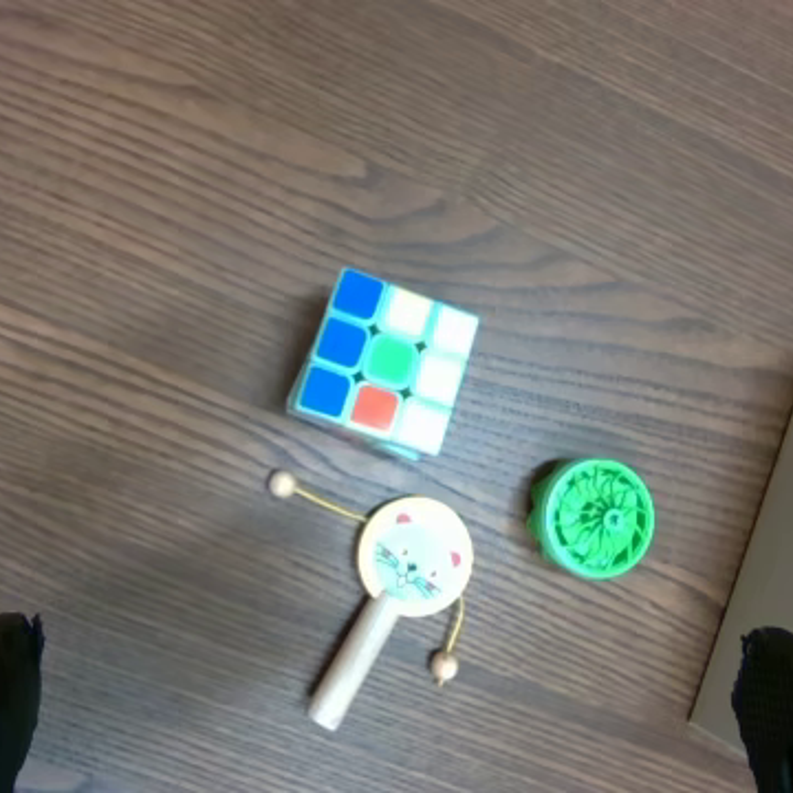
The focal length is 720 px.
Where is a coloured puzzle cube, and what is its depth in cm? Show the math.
Pixel: (386, 362)
Edges: (360, 435), (414, 293)
Apparent size = √((414 − 360)² + (435 − 293)²) = 152 px
Physical size ≈ 5.6 cm
Depth = focal length × physical size / apparent size = 720 × 5.6 / 152 = 26.5 cm
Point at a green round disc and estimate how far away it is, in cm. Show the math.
Pixel: (593, 505)
Edges: (529, 518), (653, 518)
Apparent size = 653 − 529 = 124 px
Physical size ≈ 5.4 cm
Depth = focal length × physical size / apparent size = 720 × 5.4 / 124 = 31.4 cm
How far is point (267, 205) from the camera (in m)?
0.318
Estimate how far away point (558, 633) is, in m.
0.325
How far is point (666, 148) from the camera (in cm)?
35.8
